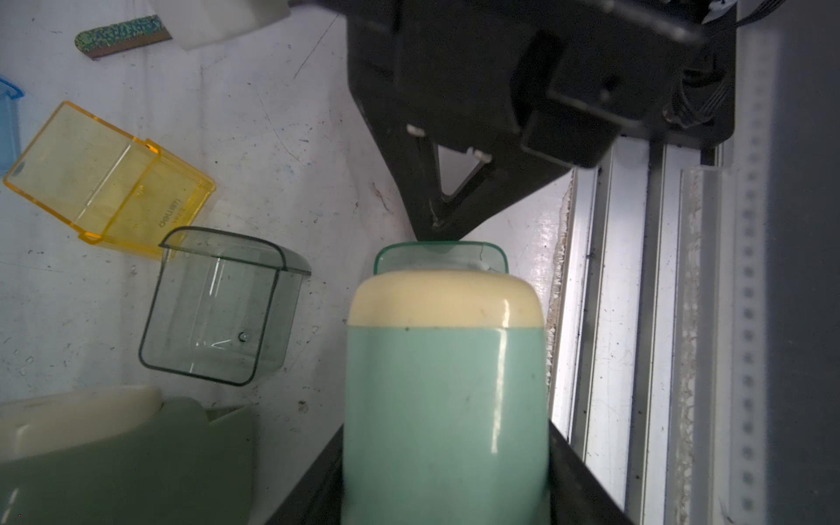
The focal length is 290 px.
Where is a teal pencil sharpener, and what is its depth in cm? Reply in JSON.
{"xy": [445, 387], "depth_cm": 6.5}
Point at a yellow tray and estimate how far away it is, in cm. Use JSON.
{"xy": [104, 177], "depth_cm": 15.5}
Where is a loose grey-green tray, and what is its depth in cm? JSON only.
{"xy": [218, 309], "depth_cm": 14.6}
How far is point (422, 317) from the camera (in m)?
0.07
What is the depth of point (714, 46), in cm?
15.8
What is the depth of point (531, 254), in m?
0.15
